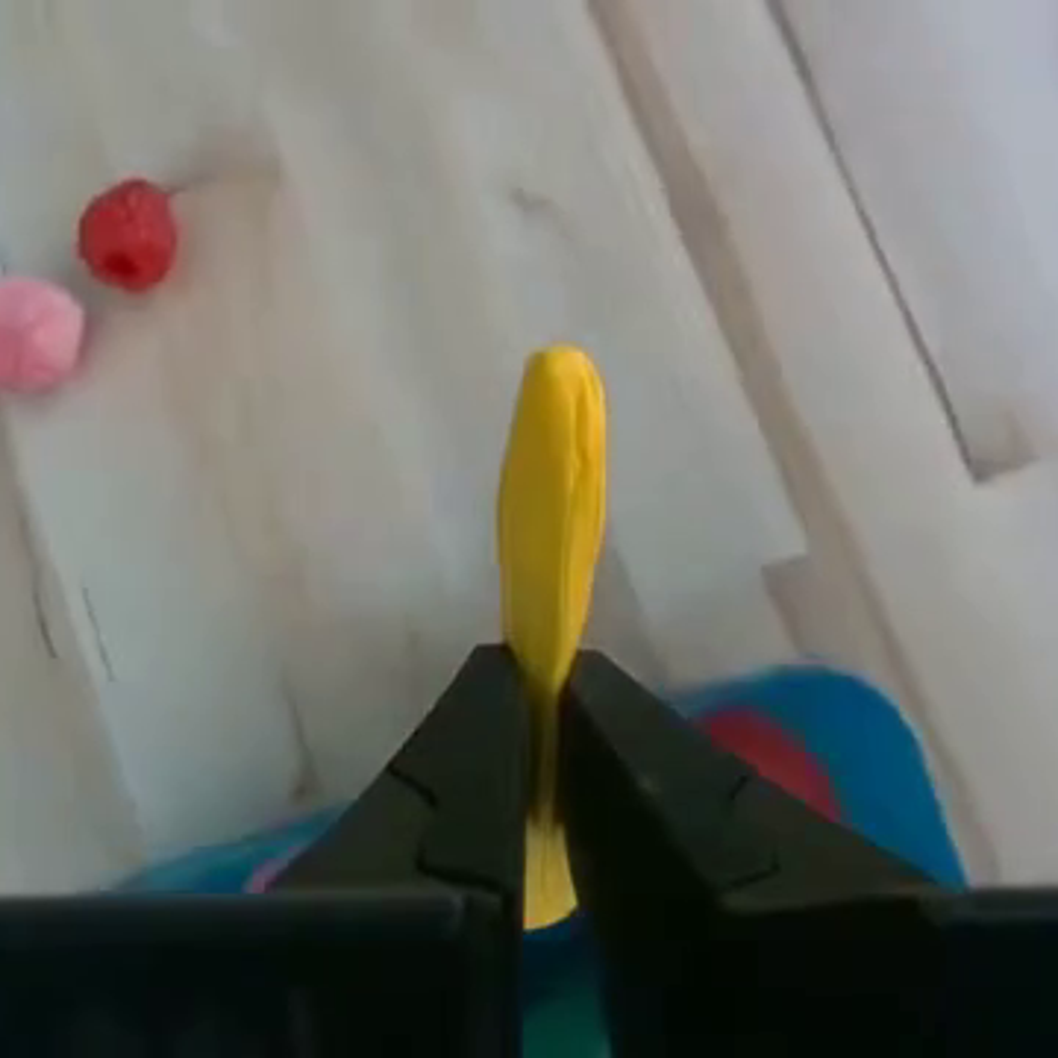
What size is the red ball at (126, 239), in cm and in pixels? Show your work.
Physical span ≈ 2.5 cm
Endpoints: (126, 183), (126, 289)
Span in the image = 289 - 183 = 106 px
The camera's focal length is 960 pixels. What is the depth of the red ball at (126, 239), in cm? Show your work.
Depth = focal length · physical span / span in the image = 960 · 2.5 / 106 = 22.6 cm
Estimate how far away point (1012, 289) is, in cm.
23.7
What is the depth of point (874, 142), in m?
0.241
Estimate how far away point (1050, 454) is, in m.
0.233
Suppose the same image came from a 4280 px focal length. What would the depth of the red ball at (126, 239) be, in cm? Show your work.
Depth = focal length · physical span / span in the image = 4280 · 2.5 / 106 = 100.9 cm
